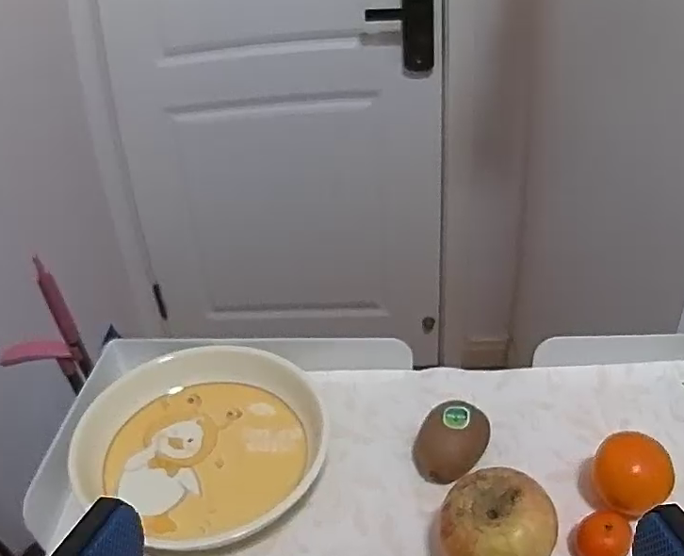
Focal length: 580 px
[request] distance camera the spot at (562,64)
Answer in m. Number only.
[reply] 0.898
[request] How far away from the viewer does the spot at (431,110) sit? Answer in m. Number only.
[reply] 1.197
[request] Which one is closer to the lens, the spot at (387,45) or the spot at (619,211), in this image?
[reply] spot at (619,211)
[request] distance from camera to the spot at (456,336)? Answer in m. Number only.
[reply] 1.511
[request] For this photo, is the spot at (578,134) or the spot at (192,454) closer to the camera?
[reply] spot at (192,454)
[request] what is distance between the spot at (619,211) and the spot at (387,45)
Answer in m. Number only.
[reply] 0.645
